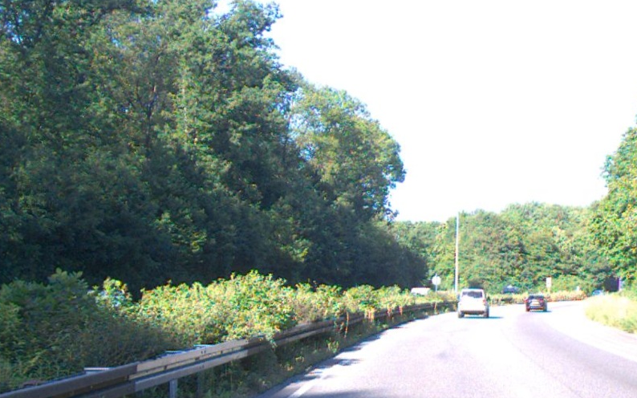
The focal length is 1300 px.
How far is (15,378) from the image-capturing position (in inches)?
449

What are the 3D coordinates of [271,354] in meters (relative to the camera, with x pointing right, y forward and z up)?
(-0.84, 23.19, -2.65)

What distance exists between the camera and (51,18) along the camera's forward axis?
82594mm

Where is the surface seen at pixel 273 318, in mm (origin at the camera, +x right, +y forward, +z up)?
(-835, 24575, -2165)

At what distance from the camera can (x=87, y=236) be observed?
7081 cm

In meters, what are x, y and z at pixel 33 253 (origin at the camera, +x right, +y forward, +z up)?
(-13.33, 62.51, -2.48)

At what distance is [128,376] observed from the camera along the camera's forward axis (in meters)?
13.4

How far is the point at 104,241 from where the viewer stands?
72.2 m

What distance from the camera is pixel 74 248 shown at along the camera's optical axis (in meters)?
70.1

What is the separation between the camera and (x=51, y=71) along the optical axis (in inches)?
3148

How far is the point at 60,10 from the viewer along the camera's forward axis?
8130 centimetres

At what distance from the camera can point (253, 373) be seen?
22.2 meters
